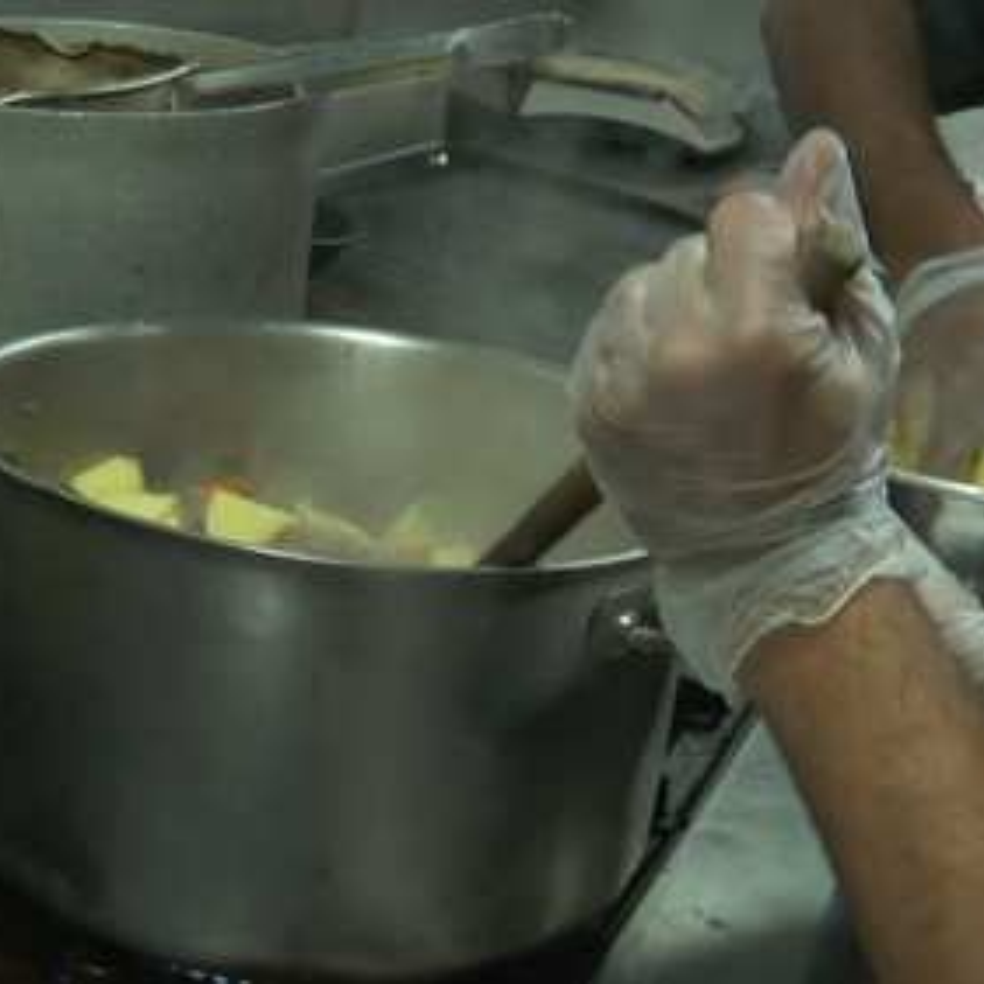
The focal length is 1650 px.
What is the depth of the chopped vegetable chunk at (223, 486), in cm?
111.1
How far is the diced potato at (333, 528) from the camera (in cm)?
101.7
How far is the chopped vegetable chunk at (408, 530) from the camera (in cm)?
108.7
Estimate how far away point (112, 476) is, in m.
1.006
